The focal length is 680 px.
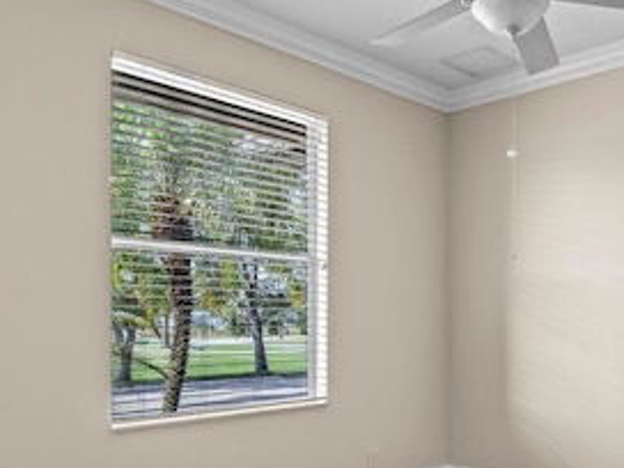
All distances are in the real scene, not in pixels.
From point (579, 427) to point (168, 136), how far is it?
9.26 feet

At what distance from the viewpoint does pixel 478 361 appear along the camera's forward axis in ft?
15.0

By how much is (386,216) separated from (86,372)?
207cm

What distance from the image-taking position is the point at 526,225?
14.3ft

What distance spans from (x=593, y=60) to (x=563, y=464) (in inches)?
98.5

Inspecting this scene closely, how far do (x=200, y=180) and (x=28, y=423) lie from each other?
4.56 ft

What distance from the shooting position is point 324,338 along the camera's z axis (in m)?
4.14

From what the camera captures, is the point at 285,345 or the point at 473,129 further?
the point at 473,129

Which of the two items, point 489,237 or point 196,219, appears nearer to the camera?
point 196,219

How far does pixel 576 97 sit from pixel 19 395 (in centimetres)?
338

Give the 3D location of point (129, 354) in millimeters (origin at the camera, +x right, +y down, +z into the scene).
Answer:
(-826, 585, 3469)

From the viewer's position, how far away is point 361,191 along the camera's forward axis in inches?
174

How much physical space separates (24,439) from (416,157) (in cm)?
289

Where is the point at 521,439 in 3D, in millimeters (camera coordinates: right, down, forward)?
(1369, 1346, 4211)

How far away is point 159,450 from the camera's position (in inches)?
136

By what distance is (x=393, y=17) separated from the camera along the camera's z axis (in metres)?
3.85

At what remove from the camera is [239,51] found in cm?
397

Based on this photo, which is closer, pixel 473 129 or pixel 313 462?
pixel 313 462

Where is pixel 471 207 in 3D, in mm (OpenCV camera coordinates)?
(1125, -189, 4734)

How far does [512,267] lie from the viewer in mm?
4416

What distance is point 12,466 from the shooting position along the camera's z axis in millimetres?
3052
